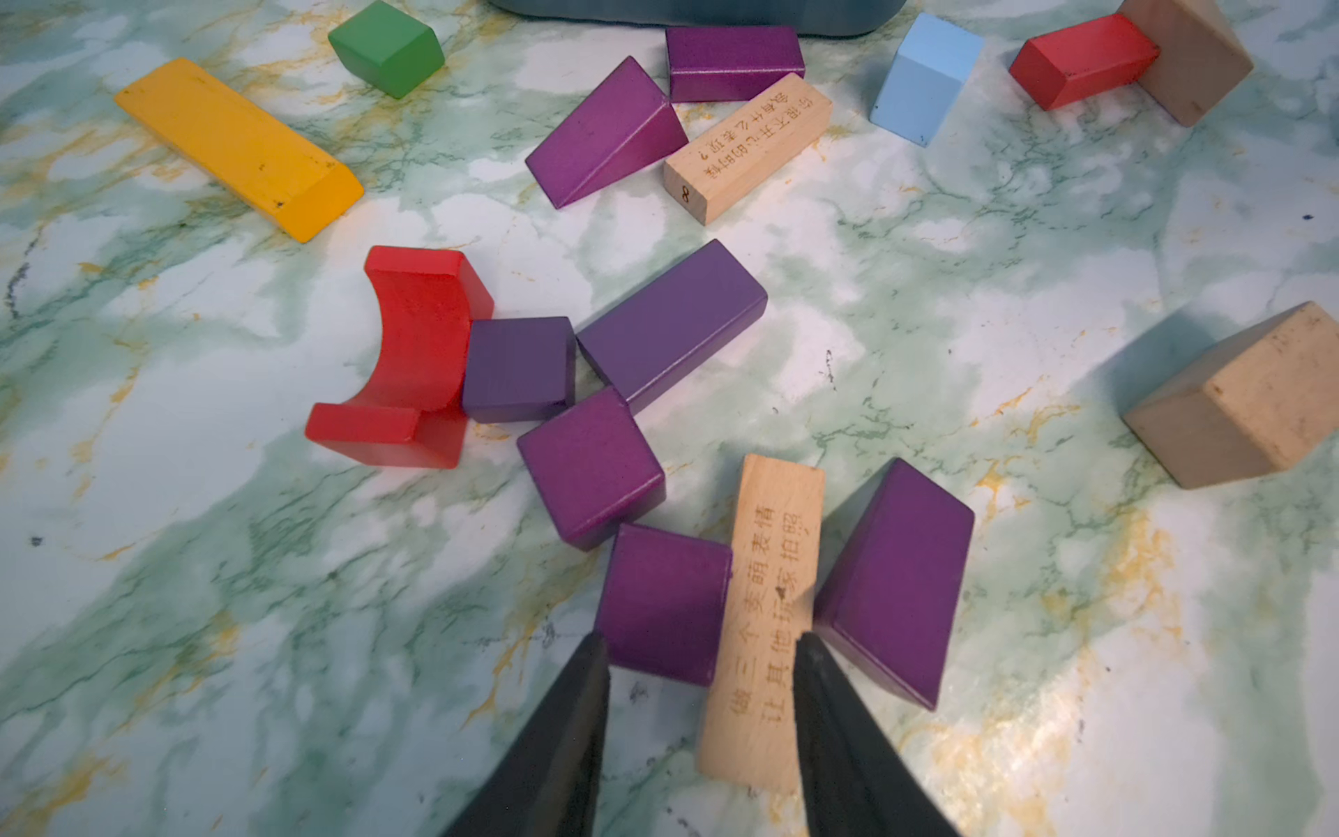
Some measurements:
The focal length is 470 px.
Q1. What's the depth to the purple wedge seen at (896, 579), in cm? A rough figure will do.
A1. About 13 cm.

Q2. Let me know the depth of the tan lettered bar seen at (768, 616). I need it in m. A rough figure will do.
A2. About 0.13 m.

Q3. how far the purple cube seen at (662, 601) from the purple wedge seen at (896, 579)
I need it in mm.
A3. About 64 mm.

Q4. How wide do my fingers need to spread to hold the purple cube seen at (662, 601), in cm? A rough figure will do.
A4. About 3 cm.

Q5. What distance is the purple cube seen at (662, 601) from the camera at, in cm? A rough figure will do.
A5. About 11 cm.

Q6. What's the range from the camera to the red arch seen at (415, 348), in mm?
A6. About 147 mm.

